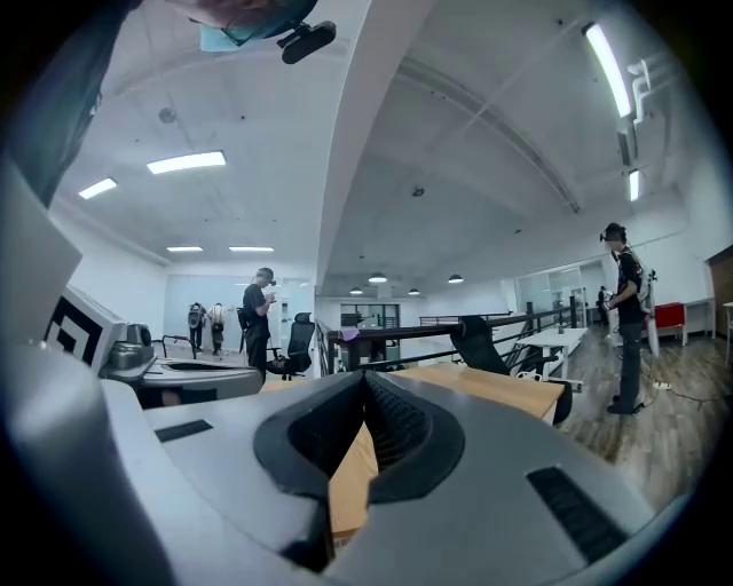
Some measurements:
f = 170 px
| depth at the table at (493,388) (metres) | 0.64 |
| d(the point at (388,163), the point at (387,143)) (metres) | 0.36 |
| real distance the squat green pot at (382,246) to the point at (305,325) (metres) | Not visible |
